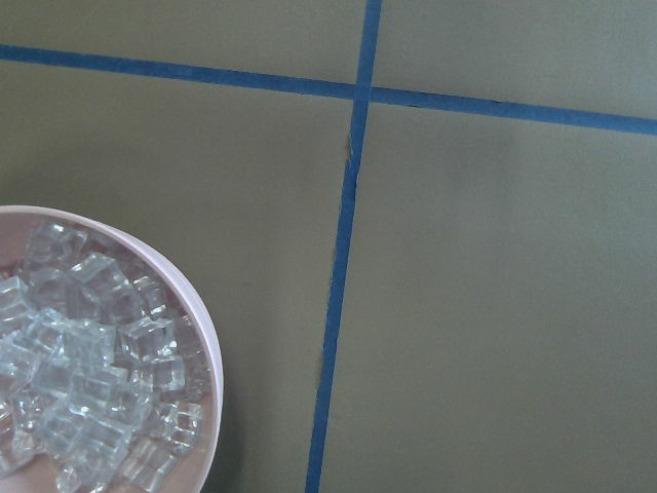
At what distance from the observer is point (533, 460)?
1.102ft

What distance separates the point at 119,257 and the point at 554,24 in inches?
12.29

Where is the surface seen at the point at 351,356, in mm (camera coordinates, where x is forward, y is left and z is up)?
(334, -15, -79)

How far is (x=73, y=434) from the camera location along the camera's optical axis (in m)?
0.276

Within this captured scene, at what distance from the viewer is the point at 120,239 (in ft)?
0.764

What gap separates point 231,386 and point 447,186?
0.206 metres

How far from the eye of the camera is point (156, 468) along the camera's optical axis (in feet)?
0.952

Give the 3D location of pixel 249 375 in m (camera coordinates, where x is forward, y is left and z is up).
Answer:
(0.338, 0.057, -0.093)

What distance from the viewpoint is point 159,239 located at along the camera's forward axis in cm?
33.2

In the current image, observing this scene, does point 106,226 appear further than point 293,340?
No

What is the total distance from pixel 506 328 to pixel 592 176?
117 millimetres

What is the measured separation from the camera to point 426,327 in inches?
13.02

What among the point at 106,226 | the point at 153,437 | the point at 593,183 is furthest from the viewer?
the point at 593,183

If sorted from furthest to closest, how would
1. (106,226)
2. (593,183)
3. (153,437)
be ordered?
1. (593,183)
2. (153,437)
3. (106,226)

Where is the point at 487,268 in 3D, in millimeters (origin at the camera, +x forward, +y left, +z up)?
(326, -108, -16)

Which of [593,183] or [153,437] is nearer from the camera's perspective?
[153,437]

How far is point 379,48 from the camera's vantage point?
0.315 metres

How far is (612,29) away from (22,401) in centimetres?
43.5

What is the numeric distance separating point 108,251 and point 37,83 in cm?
14.3

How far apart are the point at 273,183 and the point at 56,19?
7.28 inches

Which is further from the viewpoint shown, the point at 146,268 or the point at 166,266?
the point at 146,268

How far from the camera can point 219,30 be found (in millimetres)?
318

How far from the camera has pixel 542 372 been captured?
1.084ft
